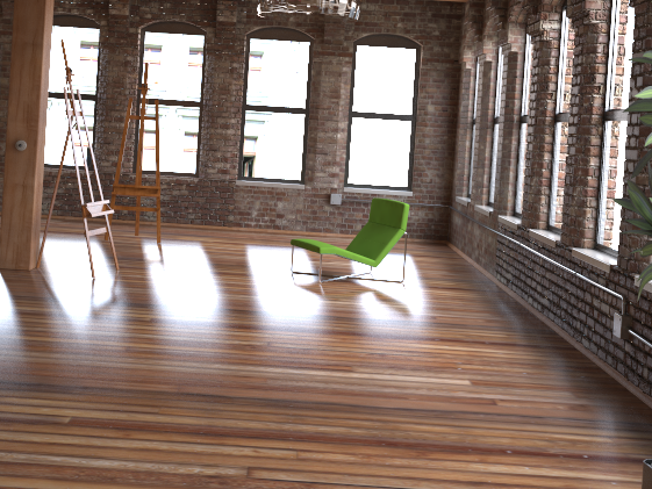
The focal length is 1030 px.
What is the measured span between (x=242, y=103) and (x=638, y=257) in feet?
28.1

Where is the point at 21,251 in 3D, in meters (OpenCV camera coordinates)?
(-2.78, 0.06, 9.36)

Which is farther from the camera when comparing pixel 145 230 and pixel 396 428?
pixel 145 230

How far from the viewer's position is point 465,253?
12823 millimetres

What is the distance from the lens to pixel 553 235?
8.85 metres

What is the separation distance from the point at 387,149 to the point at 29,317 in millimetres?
7848

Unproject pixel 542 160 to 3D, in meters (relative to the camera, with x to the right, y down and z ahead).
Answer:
(1.94, -0.76, 9.29)

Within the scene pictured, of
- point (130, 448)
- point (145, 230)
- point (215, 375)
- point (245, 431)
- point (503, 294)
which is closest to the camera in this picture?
point (130, 448)

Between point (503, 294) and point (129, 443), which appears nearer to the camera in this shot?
point (129, 443)

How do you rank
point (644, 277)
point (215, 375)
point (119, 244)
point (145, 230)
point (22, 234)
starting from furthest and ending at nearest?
point (145, 230), point (119, 244), point (22, 234), point (215, 375), point (644, 277)

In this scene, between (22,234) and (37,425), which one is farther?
(22,234)

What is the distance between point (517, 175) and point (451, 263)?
5.92 ft

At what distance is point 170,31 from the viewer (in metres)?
14.1

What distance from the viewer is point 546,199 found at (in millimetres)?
9291

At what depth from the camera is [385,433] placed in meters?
5.12

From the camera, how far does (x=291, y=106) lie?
1424cm

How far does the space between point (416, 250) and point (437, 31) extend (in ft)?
10.1

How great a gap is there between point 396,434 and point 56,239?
757 cm

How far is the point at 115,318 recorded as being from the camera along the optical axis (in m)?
7.46

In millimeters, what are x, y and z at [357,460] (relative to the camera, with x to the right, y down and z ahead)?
(137, 950, 4680)

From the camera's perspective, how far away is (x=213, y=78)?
13996mm

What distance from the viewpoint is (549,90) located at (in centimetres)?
918

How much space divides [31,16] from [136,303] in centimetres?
296
